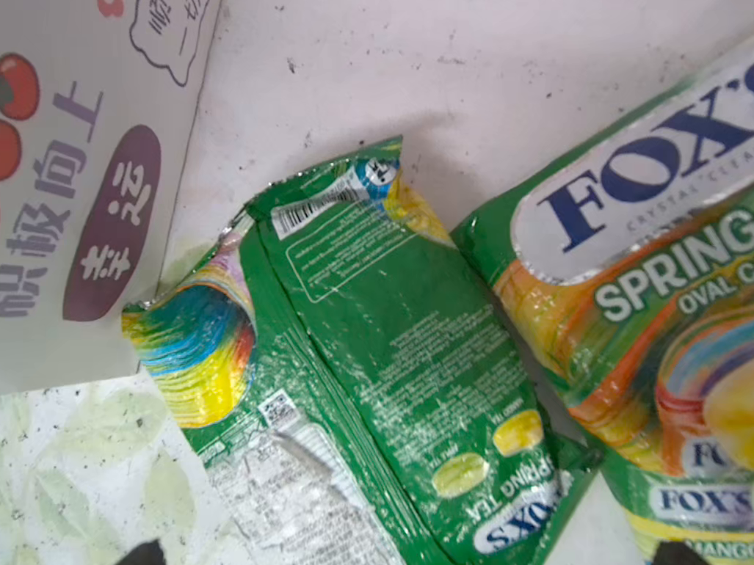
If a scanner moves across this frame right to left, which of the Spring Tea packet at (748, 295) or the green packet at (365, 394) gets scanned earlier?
The Spring Tea packet.
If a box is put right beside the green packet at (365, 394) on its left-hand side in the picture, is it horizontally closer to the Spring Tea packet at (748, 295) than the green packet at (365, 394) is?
No.
